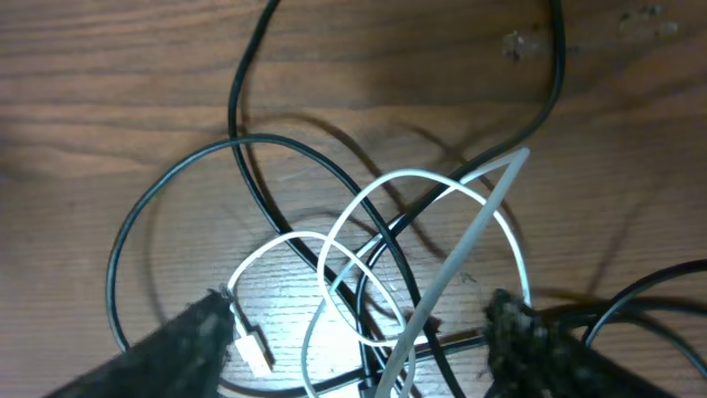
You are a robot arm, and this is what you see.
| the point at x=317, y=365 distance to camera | 0.214 meters |
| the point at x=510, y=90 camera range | 0.186 meters |
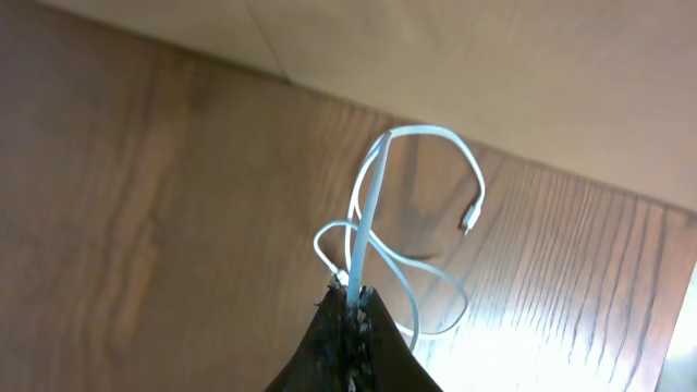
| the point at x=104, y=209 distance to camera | 0.314 meters |
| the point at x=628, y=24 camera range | 0.111 meters |
